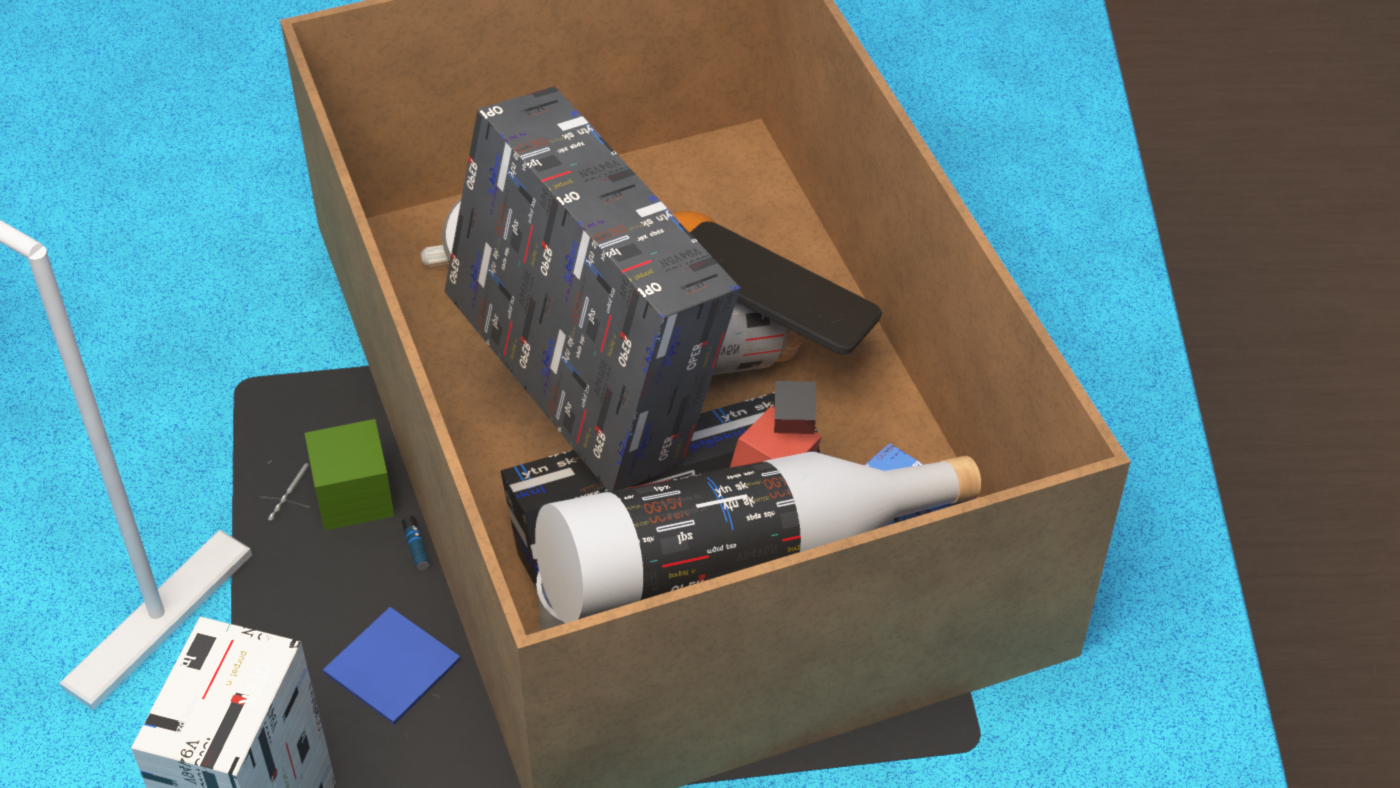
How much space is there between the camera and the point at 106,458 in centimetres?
135.4

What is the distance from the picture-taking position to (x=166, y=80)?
6.159ft

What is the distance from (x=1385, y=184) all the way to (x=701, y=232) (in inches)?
65.82

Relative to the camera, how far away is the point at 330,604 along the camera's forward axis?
4.966 ft

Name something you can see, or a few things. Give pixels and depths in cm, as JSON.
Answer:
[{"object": "phone", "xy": [790, 291], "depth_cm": 159.0}, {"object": "block", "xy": [349, 474], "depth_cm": 152.4}]

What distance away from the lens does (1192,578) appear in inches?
60.40

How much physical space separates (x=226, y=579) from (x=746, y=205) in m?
0.541

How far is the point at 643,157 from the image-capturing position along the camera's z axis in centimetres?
181.2

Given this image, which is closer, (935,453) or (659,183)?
(935,453)

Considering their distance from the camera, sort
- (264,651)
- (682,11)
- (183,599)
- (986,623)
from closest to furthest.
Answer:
1. (264,651)
2. (986,623)
3. (183,599)
4. (682,11)

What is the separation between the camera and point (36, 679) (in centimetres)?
147.3

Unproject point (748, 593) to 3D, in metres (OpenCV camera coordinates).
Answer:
(0.029, 0.120, 1.276)

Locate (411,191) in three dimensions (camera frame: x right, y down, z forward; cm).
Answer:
(-24.0, -16.8, 175.9)

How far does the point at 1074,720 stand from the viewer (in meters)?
1.456

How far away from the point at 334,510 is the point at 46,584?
0.695ft

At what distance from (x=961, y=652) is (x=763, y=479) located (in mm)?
198

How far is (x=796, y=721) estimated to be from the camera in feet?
4.633

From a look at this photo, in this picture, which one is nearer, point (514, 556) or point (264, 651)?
point (264, 651)
